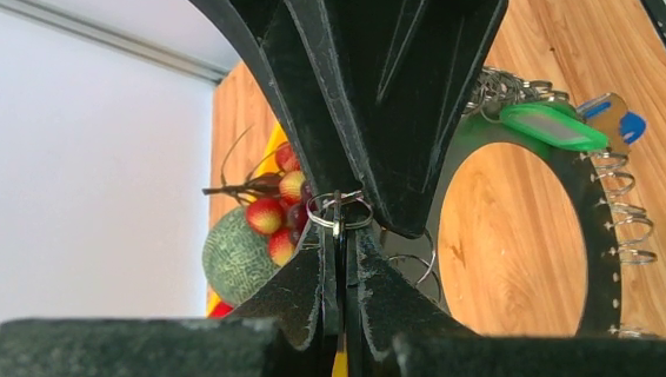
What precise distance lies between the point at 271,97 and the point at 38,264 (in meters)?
0.690

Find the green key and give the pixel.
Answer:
(545, 126)

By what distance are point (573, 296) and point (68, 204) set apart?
0.709 meters

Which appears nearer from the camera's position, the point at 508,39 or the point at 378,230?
the point at 378,230

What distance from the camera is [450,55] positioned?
0.149m

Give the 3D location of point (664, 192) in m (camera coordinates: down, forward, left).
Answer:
(0.003, 0.309, -0.206)

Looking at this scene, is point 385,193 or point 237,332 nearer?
point 237,332

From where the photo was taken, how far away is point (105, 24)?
2.972ft

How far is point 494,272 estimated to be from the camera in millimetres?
398

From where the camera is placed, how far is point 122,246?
79.6 cm

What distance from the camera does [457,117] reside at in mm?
144

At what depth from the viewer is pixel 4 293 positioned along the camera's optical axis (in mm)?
679

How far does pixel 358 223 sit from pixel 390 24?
0.056m

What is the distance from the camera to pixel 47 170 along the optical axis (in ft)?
2.542

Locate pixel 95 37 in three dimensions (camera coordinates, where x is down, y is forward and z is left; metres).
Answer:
(-0.270, 0.903, 0.422)

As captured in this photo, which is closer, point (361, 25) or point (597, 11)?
point (361, 25)

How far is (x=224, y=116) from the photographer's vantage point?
0.924 m

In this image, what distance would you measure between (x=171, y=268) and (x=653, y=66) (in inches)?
28.33
